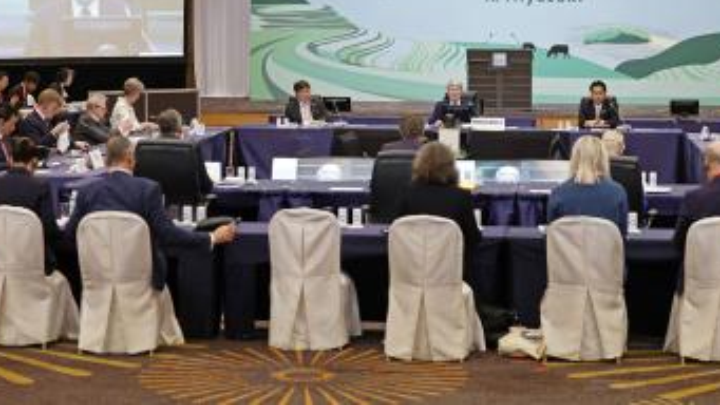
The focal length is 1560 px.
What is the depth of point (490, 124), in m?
16.367
